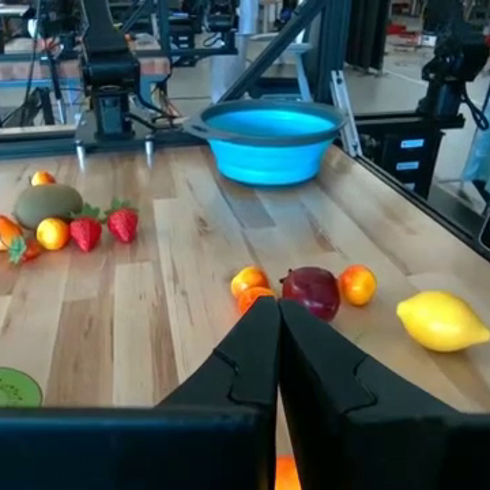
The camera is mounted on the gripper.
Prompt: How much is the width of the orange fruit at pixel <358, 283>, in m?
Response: approximately 0.030 metres

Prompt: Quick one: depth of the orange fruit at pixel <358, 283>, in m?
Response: approximately 0.370 metres

